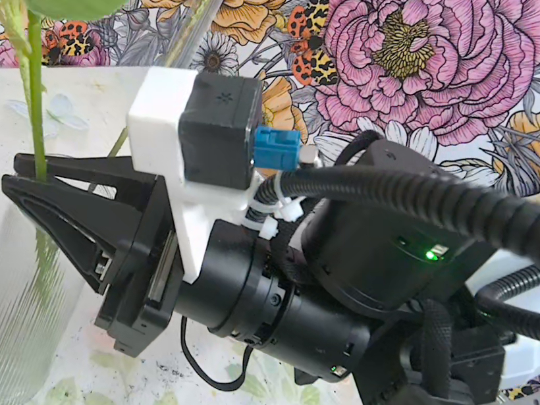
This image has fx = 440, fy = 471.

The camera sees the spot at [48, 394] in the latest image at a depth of 371 millimetres.
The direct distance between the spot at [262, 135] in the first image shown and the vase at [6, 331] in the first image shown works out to 260 millimetres.
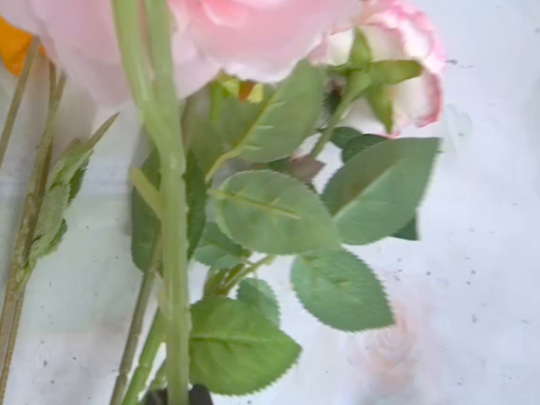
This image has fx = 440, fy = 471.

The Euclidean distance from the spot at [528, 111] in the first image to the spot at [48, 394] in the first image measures 711 millimetres.
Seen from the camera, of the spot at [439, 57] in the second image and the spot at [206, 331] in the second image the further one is the spot at [439, 57] in the second image.
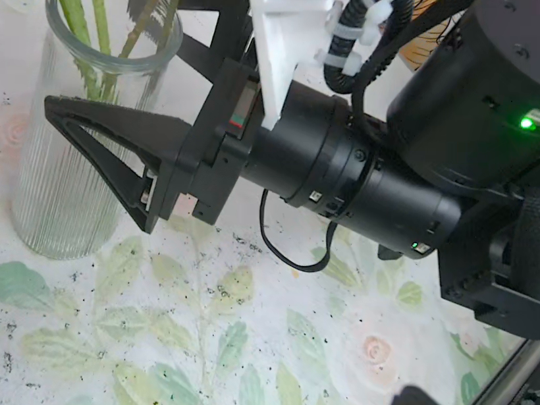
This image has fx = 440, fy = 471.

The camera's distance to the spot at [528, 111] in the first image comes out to 719 millimetres.
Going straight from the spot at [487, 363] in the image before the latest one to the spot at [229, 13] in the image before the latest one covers 362 millimetres.
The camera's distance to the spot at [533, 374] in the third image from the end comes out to 287 millimetres.
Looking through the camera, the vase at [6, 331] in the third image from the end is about 302 millimetres away.
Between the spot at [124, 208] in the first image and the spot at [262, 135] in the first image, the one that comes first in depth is the spot at [262, 135] in the first image.
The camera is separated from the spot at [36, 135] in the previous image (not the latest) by 171 millimetres.
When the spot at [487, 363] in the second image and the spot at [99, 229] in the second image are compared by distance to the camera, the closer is the spot at [99, 229] in the second image.
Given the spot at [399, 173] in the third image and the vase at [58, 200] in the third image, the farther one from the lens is the vase at [58, 200] in the third image.
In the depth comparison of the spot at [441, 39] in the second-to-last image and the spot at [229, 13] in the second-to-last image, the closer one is the spot at [229, 13] in the second-to-last image.
